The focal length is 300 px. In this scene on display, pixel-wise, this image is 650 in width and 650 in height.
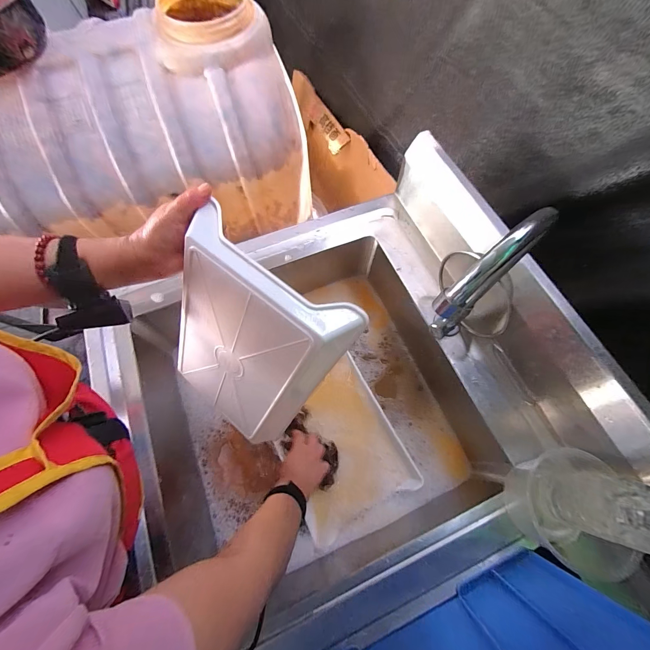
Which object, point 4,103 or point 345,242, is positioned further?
point 4,103

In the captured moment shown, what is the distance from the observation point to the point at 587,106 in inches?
21.40

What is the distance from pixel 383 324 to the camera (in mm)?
722

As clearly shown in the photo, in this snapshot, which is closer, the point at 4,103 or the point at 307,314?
the point at 307,314

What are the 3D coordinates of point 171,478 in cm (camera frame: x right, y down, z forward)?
(-29.4, 29.4, 57.0)

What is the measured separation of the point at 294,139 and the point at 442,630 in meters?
1.08

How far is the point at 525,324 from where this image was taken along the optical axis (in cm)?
45.0

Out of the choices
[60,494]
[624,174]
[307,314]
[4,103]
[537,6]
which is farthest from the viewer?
[4,103]

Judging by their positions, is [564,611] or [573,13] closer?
[564,611]

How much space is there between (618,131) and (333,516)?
0.86 meters

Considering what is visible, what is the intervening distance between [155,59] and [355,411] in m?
1.00

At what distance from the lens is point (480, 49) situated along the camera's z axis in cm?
68.0

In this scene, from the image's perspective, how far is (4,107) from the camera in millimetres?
747

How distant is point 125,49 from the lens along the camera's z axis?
76.5 centimetres

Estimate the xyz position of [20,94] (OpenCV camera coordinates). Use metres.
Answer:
(-0.749, -0.565, 0.743)

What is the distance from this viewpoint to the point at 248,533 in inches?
13.14

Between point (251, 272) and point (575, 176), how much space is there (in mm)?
641

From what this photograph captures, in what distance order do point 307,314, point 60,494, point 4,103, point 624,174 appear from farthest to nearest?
point 4,103, point 624,174, point 307,314, point 60,494

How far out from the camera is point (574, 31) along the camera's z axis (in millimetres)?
536

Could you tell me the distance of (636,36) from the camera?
470 millimetres

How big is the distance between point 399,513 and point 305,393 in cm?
34.5

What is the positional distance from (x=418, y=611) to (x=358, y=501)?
21.9cm

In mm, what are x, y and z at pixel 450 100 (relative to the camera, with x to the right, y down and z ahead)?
(322, -574, 769)
